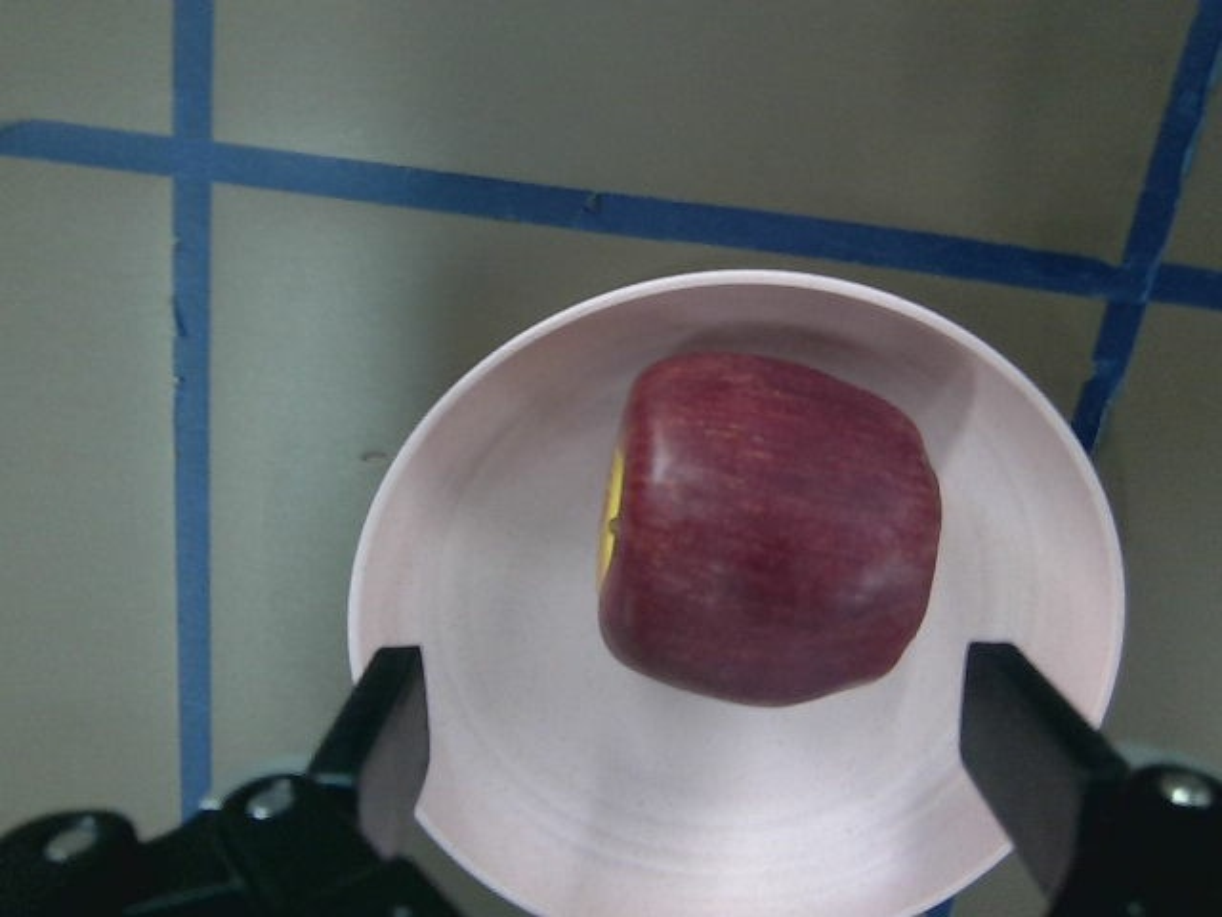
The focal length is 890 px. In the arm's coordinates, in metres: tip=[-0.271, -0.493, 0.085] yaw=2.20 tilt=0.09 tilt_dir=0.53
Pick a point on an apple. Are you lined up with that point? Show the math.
Apple: at (774, 514)
Spot straight below the gripper: (688, 640)
Gap right in the image ≈ 0.015 m
Gap up in the image ≈ 0.025 m
Image right, in the arm's axes = (cos(yaw), sin(yaw)) = (cos(2.20), sin(2.20)) = (-0.589, 0.808)
Image up, in the arm's axes = (-sin(yaw), cos(yaw)) = (-0.808, -0.589)
Move = gap right · image right + gap up · image up = 0.015 · (-0.589, 0.808) + 0.025 · (-0.808, -0.589) = (-0.029, -0.003) m
Goal = tip + move = (-0.271, -0.493) + (-0.029, -0.003) = (-0.300, -0.496) m
Length of the move = √((-0.029)² + (-0.003)²) = 0.029 m
Lined up (within 0.02 m)? 0.029 ≥ 0.02, so no
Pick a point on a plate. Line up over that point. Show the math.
Plate: at (596, 791)
Spot straight below the gripper: (688, 640)
Gap right in the image ≈ -0.026 m
Gap up in the image ≈ -0.088 m
Image right, in the arm's axes = (cos(yaw), sin(yaw)) = (cos(2.20), sin(2.20)) = (-0.589, 0.808)
Image up, in the arm's axes = (-sin(yaw), cos(yaw)) = (-0.808, -0.589)
Move = gap right · image right + gap up · image up = -0.026 · (-0.589, 0.808) + (-0.088) · (-0.808, -0.589) = (0.086, 0.031) m
Goal = tip + move = (-0.271, -0.493) + (0.086, 0.031) = (-0.185, -0.462) m
Length of the move = √(0.086² + 0.031²) = 0.091 m
Lined up already (within 0.02 m)? 0.091 ≥ 0.02, so no
